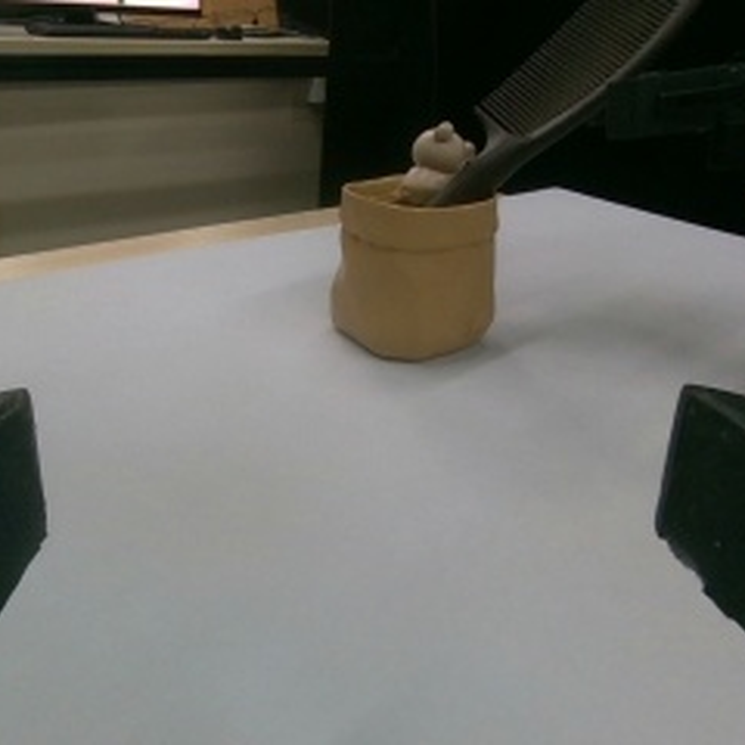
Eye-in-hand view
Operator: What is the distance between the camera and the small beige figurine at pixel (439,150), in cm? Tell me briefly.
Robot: 33.5 cm, roughly.
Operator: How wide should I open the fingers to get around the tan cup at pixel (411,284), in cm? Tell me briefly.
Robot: 7.3 cm, roughly.
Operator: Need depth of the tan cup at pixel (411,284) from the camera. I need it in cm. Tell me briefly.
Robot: Approximately 31.4 cm.
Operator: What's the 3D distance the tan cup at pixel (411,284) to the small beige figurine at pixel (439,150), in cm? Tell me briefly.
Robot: Straight line: 7.5 cm.
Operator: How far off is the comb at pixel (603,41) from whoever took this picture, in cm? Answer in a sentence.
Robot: The comb at pixel (603,41) sits about 30.0 cm away.
